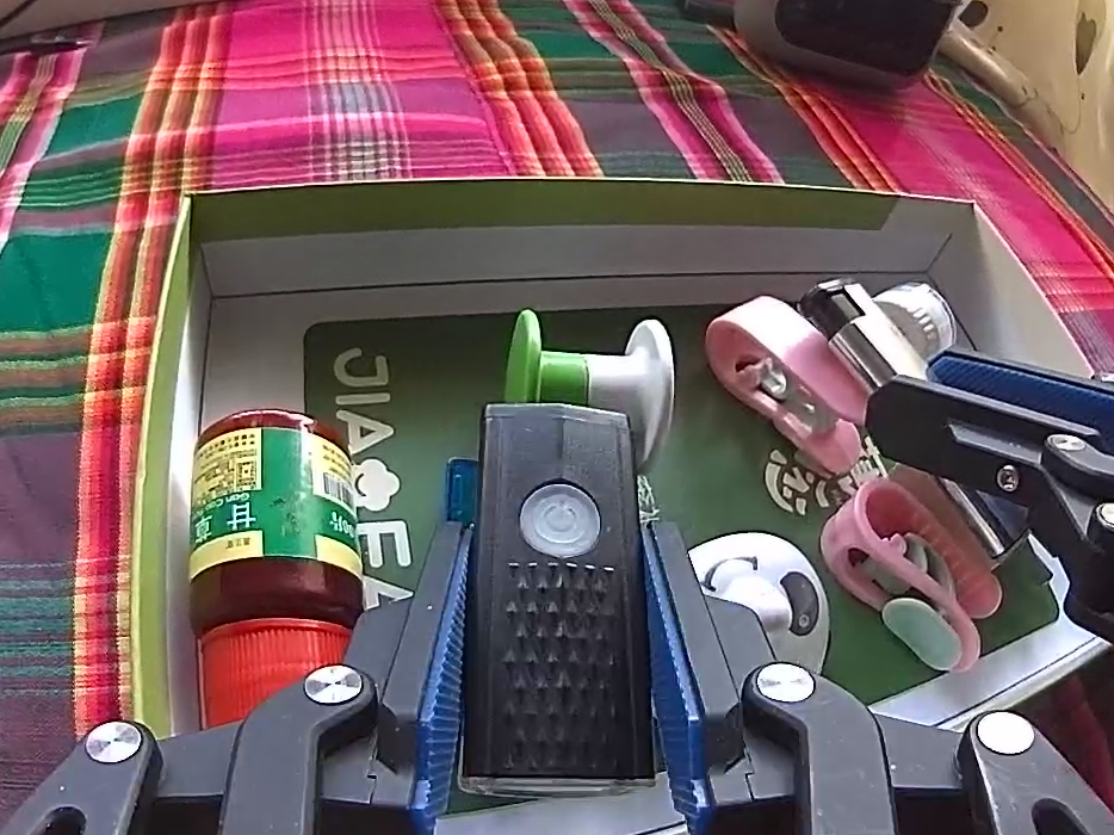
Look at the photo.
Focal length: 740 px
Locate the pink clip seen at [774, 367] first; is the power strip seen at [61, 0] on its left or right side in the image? left
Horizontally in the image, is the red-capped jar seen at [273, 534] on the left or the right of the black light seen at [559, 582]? left
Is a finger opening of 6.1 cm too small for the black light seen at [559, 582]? no
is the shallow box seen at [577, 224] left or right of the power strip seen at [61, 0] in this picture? right
